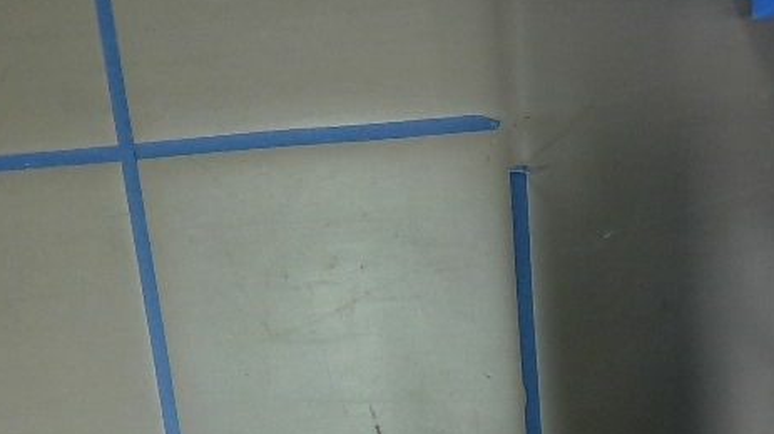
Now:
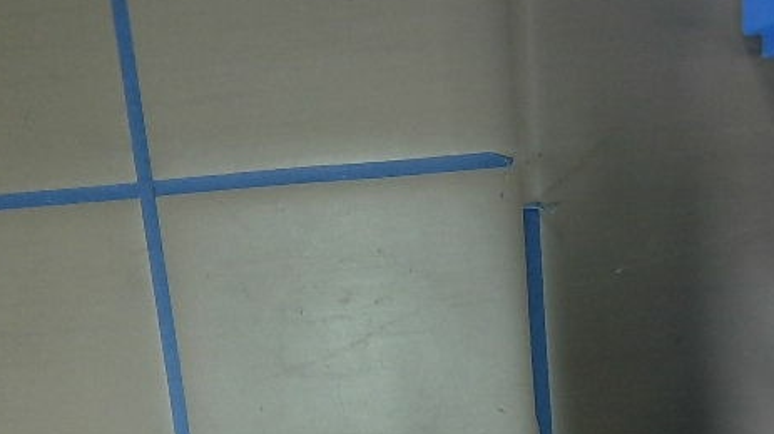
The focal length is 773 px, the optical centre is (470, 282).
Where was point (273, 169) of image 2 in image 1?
[256, 132]
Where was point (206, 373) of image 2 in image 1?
[191, 339]
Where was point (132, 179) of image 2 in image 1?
[113, 141]
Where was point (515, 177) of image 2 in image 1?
[502, 141]
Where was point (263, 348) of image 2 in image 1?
[248, 313]
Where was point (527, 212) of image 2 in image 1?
[514, 176]
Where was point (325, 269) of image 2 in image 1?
[310, 234]
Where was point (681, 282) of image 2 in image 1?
[669, 247]
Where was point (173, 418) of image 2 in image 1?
[157, 384]
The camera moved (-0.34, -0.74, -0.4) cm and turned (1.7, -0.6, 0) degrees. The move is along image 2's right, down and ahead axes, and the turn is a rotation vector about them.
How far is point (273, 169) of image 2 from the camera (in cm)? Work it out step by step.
Match in image 1: (256, 132)
Lens distortion: small
Corrected for the turn = (256, 132) rotated by (-1.7, 0.6, 0) degrees = (266, 156)
Disparity in y = 156 - 169 = -13 px
Pixels from centre = 156 - 282 = -126 px
Depth = (focal length * move down - pixels from centre * move ahead) / disparity = (773 * (-0.74) - (-126) * (-0.4)) / (-13) = (-572.02 - 50.4) / (-13) = -622.42 / (-13) = 47.9 cm
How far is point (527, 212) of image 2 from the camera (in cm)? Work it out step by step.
Match in image 1: (514, 176)
Lens distortion: small
Corrected for the turn = (514, 176) rotated by (-1.7, 0.6, 0) degrees = (522, 199)
Disparity in y = 199 - 212 = -13 px
Pixels from centre = 199 - 282 = -83 px
Depth = (focal length * move down - pixels from centre * move ahead) / disparity = (773 * (-0.74) - (-83) * (-0.4)) / (-13) = (-572.02 - 33.2) / (-13) = -605.22 / (-13) = 46.6 cm
